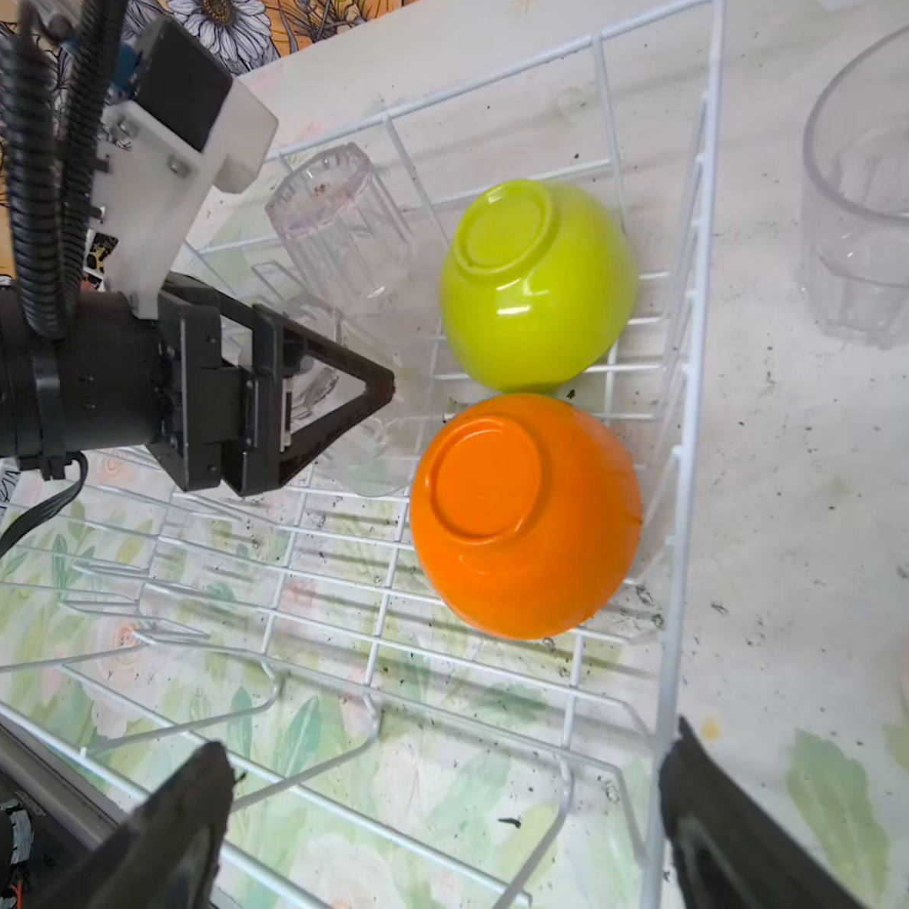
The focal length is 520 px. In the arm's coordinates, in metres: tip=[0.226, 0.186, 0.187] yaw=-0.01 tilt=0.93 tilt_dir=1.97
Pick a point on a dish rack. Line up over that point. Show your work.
Dish rack: at (277, 590)
Spot straight below the gripper: (618, 715)
Offset right in the picture ≈ -0.219 m
Offset up in the picture ≈ 0.072 m
Picture right, in the arm's axes = (cos(yaw), sin(yaw)) = (cos(-0.01), sin(-0.01)) = (1.000, -0.010)
Picture up, in the arm's axes = (-sin(yaw), cos(yaw)) = (0.010, 1.000)
Move = offset right * picture right + offset up * picture up = -0.219 * (1.000, -0.010) + 0.072 * (0.010, 1.000) = (-0.218, 0.074) m
New position = tip + move = (0.226, 0.186) + (-0.218, 0.074) = (0.008, 0.260) m
Distance to move = sqrt((-0.218)^2 + 0.074^2) = 0.230 m
Lined up already (within 0.02 m)? 0.230 >= 0.02, so no
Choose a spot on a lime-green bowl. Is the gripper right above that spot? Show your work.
Lime-green bowl: at (539, 283)
Spot straight below the gripper: (618, 715)
Offset right in the picture ≈ 0.000 m
Offset up in the picture ≈ 0.178 m
Picture right, in the arm's axes = (cos(yaw), sin(yaw)) = (cos(-0.01), sin(-0.01)) = (1.000, -0.010)
Picture up, in the arm's axes = (-sin(yaw), cos(yaw)) = (0.010, 1.000)
Move = offset right * picture right + offset up * picture up = 0.000 * (1.000, -0.010) + 0.178 * (0.010, 1.000) = (0.002, 0.178) m
New position = tip + move = (0.226, 0.186) + (0.002, 0.178) = (0.228, 0.364) m
Distance to move = sqrt(0.002^2 + 0.178^2) = 0.178 m
Lined up (within 0.02 m)? 0.178 >= 0.02, so no
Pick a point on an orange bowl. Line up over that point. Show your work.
Orange bowl: at (529, 510)
Spot straight below the gripper: (618, 715)
Offset right in the picture ≈ -0.011 m
Offset up in the picture ≈ 0.074 m
Picture right, in the arm's axes = (cos(yaw), sin(yaw)) = (cos(-0.01), sin(-0.01)) = (1.000, -0.010)
Picture up, in the arm's axes = (-sin(yaw), cos(yaw)) = (0.010, 1.000)
Move = offset right * picture right + offset up * picture up = -0.011 * (1.000, -0.010) + 0.074 * (0.010, 1.000) = (-0.010, 0.074) m
New position = tip + move = (0.226, 0.186) + (-0.010, 0.074) = (0.216, 0.260) m
Distance to move = sqrt((-0.010)^2 + 0.074^2) = 0.075 m
Lined up already (within 0.02 m)? 0.075 >= 0.02, so no
